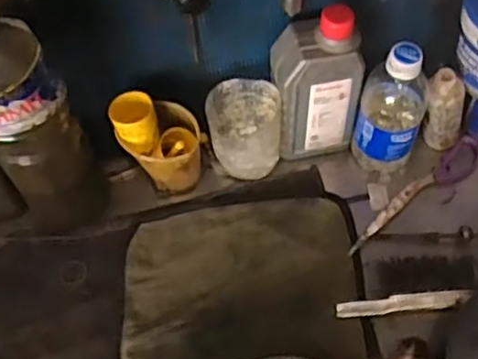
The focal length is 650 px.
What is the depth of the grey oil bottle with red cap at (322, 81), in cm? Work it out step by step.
Edges: (324, 7), (343, 150)
True size ≈ 14.2 cm
Apparent size = √((343 - 324)² + (150 - 7)²) = 144 px
Distance from the camera = focal length · true size / apparent size = 650 · 14.2 / 144 = 64.1 cm
